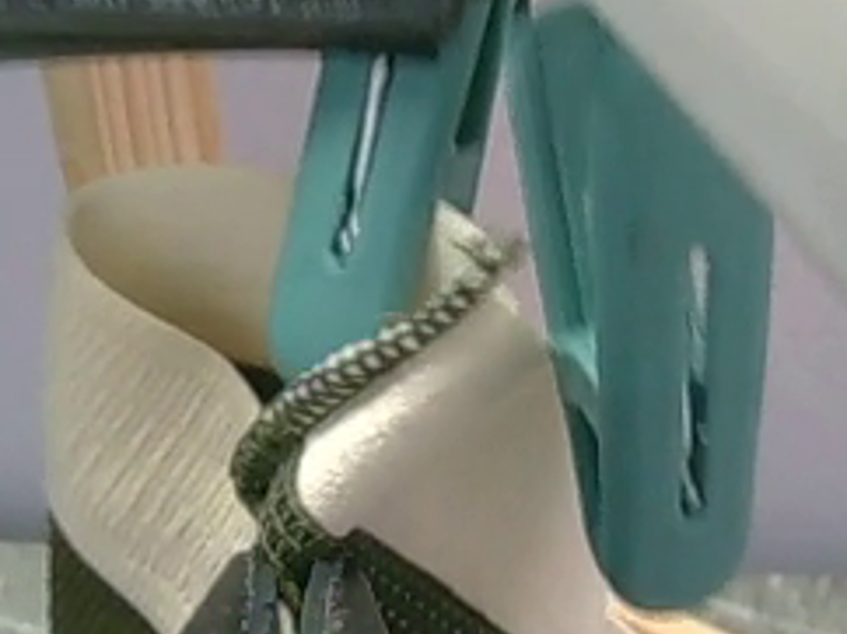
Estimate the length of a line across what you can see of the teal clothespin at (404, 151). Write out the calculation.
Physical span ≈ 1.8 cm
Opposite edges: (310, 127), (476, 170)
Span in the image = √((476 − 310)² + (170 − 127)²) = 171 px
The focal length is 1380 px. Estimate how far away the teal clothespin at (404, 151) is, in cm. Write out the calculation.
Distance = focal length × physical span / span in the image = 1380 × 1.8 / 171 = 14.5 cm
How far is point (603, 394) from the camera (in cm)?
13.3
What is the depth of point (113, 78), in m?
0.35
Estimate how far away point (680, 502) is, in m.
0.13
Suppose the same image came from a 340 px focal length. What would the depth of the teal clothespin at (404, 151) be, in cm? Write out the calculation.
Distance = focal length × physical span / span in the image = 340 × 1.8 / 171 = 3.6 cm
